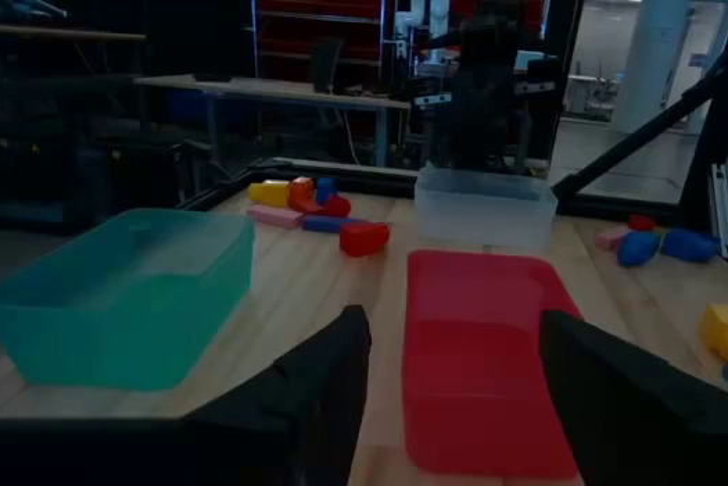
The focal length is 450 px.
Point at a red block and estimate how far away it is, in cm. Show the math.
Position in the image: (364, 235)
Edges: (340, 239), (387, 239)
Size in pixels = 387 − 340 = 47 px
Actual size ≈ 5.7 cm
Distance = focal length × actual size ÷ size in pixels = 450 × 5.7 ÷ 47 = 54.6 cm
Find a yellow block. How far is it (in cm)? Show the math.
Position in the image: (268, 193)
Edges: (248, 194), (287, 194)
Size in pixels = 287 − 248 = 39 px
Actual size ≈ 5.6 cm
Distance = focal length × actual size ÷ size in pixels = 450 × 5.6 ÷ 39 = 64.6 cm
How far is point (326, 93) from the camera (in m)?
2.74
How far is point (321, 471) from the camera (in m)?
0.07
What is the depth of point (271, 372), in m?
0.07
